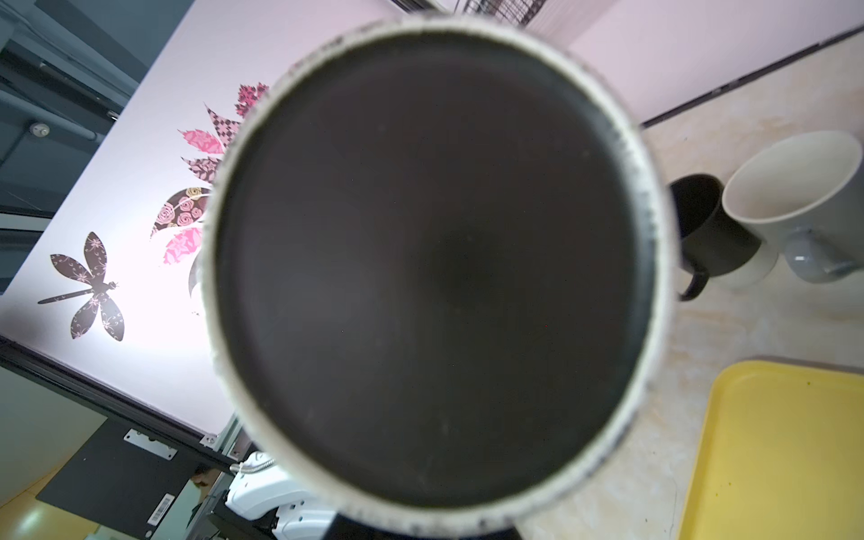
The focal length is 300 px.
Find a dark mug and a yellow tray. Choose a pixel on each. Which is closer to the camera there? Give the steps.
Dark mug: pixel (724, 252), depth ≈ 30.4 cm
Yellow tray: pixel (778, 471), depth ≈ 24.2 cm
Depths: 24.2 < 30.4
Answer: yellow tray
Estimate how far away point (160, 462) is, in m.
0.688
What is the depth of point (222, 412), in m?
0.661
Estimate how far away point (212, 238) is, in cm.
7.9
